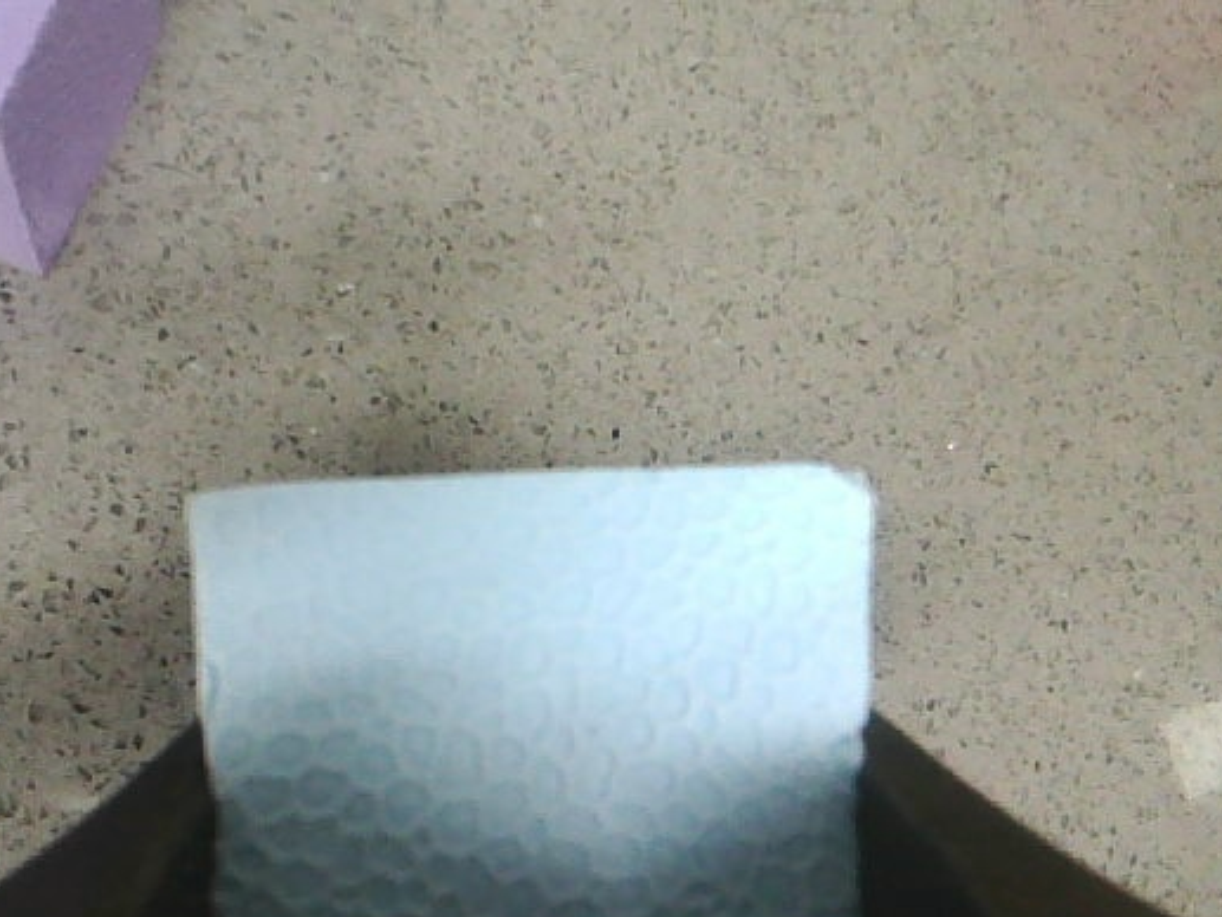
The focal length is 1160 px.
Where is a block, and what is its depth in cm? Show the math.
Position in the image: (533, 639)
Edge pixels: (216, 798), (856, 798)
Span in the image = 856 − 216 = 640 px
Actual span ≈ 5.5 cm
Depth = focal length × actual span ÷ span in the image = 1160 × 5.5 ÷ 640 = 10.0 cm
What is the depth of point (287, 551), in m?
0.098
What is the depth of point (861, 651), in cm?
10.2
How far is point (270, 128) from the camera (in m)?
0.247
